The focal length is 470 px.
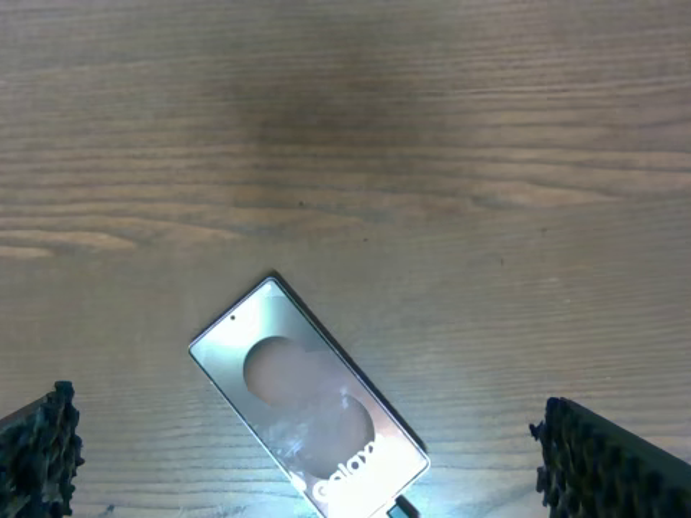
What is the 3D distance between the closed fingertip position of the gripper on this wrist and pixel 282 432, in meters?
0.227

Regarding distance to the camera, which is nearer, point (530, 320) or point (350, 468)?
point (350, 468)

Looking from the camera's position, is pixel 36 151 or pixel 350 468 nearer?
pixel 350 468

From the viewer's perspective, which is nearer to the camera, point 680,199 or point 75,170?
point 75,170

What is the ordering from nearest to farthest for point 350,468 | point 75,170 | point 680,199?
point 350,468 → point 75,170 → point 680,199

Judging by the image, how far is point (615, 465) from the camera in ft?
0.246

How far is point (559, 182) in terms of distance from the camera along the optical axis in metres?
0.345

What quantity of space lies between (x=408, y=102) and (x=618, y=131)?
0.513 ft

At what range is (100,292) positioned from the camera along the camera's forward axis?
1.038ft

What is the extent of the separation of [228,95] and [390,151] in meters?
0.127

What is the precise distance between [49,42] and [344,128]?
233 mm

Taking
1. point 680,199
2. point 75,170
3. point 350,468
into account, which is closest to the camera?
point 350,468

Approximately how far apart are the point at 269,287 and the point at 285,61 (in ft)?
0.559

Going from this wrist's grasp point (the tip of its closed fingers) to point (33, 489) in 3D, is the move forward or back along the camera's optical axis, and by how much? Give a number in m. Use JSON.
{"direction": "back", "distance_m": 0.017}

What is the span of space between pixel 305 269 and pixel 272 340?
0.054 meters

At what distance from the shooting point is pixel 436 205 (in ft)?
1.109

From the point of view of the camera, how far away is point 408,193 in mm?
338

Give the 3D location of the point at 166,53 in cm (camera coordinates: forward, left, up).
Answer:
(34.3, 13.5, 15.4)

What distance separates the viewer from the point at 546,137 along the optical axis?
350mm

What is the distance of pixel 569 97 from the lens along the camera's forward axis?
1.165 ft

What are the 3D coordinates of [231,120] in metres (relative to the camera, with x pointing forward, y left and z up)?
(0.338, 0.084, 0.102)

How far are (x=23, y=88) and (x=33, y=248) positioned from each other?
122mm

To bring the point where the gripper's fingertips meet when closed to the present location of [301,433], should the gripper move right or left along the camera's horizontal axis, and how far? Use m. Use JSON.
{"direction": "left", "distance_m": 0.023}

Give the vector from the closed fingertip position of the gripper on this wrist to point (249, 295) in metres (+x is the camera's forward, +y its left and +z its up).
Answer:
(0.216, 0.058, 0.009)

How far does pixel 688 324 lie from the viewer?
13.24 inches

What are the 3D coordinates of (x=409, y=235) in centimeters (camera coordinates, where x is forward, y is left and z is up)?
(33.4, -4.5, 1.7)

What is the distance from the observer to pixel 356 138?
1.121 feet
